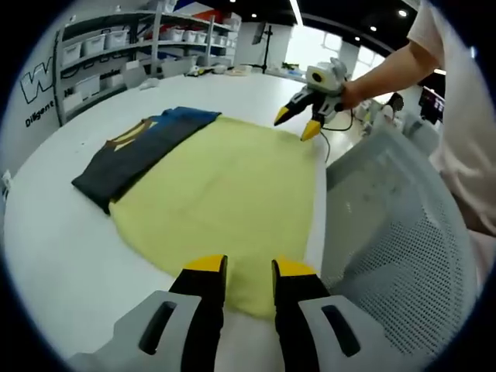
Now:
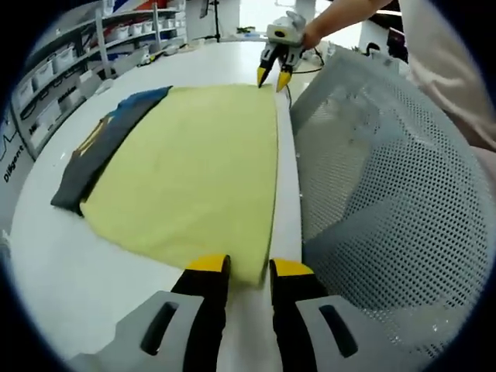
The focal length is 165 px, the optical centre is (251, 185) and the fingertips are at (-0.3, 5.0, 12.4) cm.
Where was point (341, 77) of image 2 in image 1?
[378, 152]
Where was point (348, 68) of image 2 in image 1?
[386, 144]
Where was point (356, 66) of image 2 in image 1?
[394, 144]
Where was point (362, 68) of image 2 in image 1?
[398, 148]
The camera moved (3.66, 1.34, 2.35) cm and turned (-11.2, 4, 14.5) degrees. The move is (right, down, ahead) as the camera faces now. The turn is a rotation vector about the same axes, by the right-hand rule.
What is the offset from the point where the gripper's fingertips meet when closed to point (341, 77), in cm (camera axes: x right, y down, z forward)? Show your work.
Same point in image 1: (378, 152)
Lens distortion: too large to triangulate
Depth ≈ 17.0 cm
Right of the camera ≈ 12.7 cm
Down from the camera ≈ -15.2 cm
Offset = (right, down, depth) - fingertips = (12.7, -15.2, 17.0) - (-0.3, 5.0, 12.4) = (13.0, -20.2, 4.6) cm
Would closing now pinch that exact spot? no
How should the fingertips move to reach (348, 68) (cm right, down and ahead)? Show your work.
Same point in image 1: (386, 144)
Lens distortion: too large to triangulate
Depth ≈ 15.6 cm
Right of the camera ≈ 13.6 cm
Down from the camera ≈ -16.3 cm
Offset = (right, down, depth) - fingertips = (13.6, -16.3, 15.6) - (-0.3, 5.0, 12.4) = (13.9, -21.3, 3.2) cm
Would closing now pinch that exact spot? no
